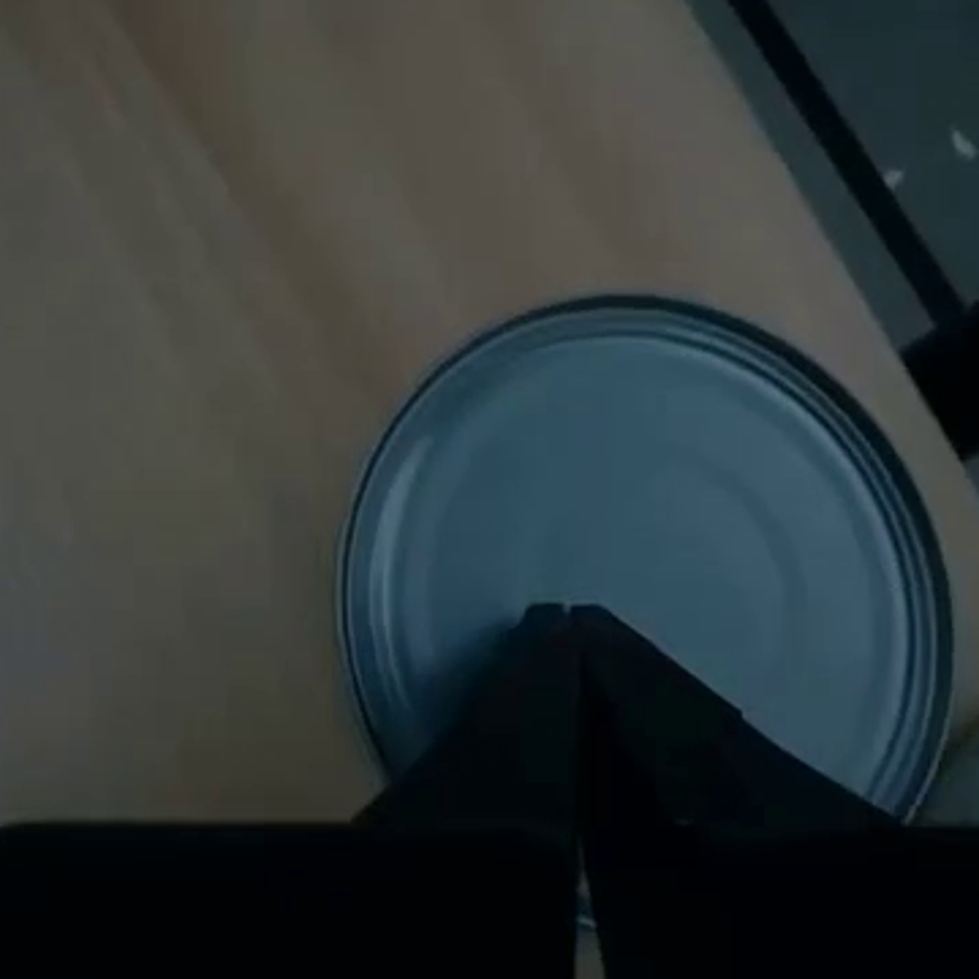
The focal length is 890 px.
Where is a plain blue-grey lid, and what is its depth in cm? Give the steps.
Position in the image: (697, 515)
Edges: (353, 521), (941, 569)
Apparent span = sqrt((941 - 353)**2 + (569 - 521)**2) = 590 px
Physical span ~ 9.4 cm
Depth = focal length * physical span / apparent span = 890 * 9.4 / 590 = 14.2 cm
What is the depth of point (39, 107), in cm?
14.9
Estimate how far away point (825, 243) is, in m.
0.18
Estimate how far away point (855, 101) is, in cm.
147.6
